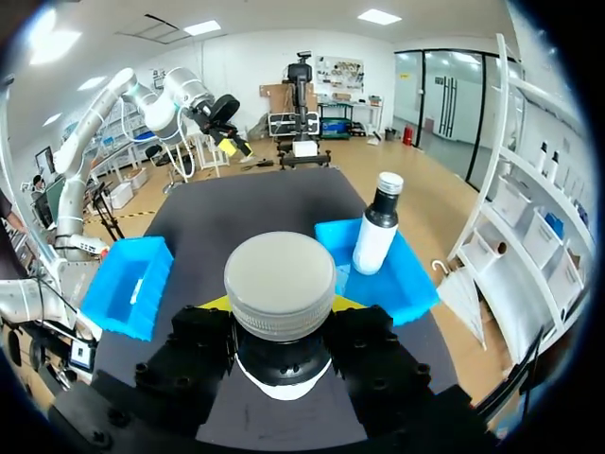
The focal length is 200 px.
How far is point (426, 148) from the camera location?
3.196 meters

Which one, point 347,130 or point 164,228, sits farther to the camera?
point 347,130

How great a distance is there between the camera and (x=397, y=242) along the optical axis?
368 millimetres

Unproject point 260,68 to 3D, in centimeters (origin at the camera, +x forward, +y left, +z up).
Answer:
(310.6, 61.8, 305.8)

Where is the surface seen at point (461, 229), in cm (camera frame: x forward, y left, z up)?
(151.9, -177.1, -8.2)

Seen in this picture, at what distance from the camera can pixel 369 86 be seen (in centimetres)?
351.8

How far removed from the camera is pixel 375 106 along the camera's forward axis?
12.109ft

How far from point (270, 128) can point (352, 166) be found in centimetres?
175.8

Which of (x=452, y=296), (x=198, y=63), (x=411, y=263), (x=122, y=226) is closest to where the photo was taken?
(x=411, y=263)

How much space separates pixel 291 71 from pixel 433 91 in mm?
2845

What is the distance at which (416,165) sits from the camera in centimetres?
269.5

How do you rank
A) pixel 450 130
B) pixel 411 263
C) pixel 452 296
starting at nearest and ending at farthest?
1. pixel 411 263
2. pixel 452 296
3. pixel 450 130

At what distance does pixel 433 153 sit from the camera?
3.043 metres

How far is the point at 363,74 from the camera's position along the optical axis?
3330mm

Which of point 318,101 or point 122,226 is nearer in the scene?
point 122,226

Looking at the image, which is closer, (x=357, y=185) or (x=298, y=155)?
(x=357, y=185)

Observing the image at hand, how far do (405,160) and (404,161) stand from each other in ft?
0.245

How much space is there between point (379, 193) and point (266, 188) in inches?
17.51

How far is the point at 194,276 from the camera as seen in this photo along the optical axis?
0.383 meters

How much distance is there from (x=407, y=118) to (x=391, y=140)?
724 millimetres

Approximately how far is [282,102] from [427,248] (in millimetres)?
3498

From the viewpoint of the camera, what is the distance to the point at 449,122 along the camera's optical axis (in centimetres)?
240.4

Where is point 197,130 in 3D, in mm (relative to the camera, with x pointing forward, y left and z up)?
(1957, 1087, 1045)
